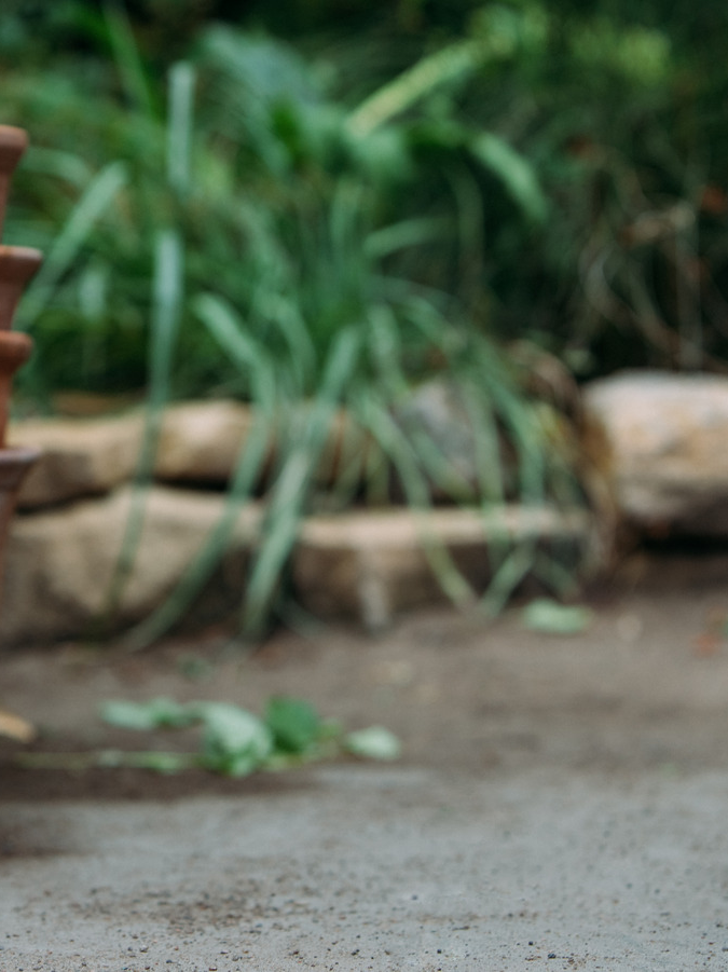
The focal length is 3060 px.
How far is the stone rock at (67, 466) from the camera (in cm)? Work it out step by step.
Edge pixels: (8, 442), (143, 419)
True span ~ 33.1 cm
Apparent span = sqrt((143 - 8)**2 + (442 - 419)**2) = 137 px
Depth = focal length * true span / apparent span = 3060 * 33.1 / 137 = 739.3 cm
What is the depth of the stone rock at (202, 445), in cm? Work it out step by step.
Edge pixels: (158, 439), (246, 439)
True span ~ 21.7 cm
Apparent span = 246 - 158 = 88 px
Depth = focal length * true span / apparent span = 3060 * 21.7 / 88 = 754.6 cm
